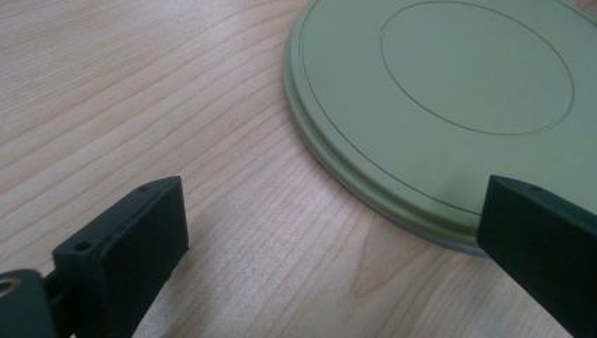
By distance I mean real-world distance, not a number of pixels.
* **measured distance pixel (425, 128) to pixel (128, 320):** 11 centimetres
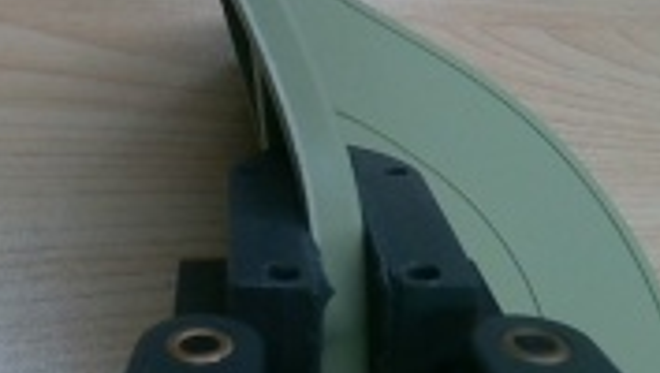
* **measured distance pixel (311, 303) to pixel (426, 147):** 9 centimetres
